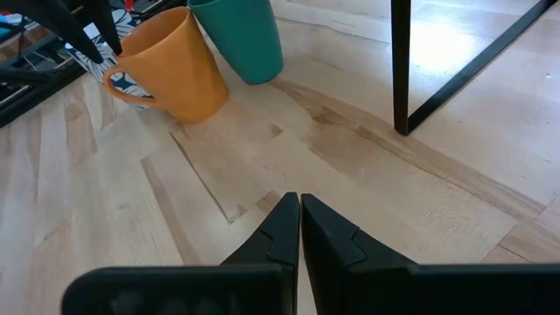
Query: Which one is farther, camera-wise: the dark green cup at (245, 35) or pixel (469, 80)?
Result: dark green cup at (245, 35)
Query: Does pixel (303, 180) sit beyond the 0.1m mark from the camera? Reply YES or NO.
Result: YES.
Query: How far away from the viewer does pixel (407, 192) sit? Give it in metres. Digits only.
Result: 0.189
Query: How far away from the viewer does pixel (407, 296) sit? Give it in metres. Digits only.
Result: 0.041
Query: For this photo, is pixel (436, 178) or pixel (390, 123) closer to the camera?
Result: pixel (436, 178)
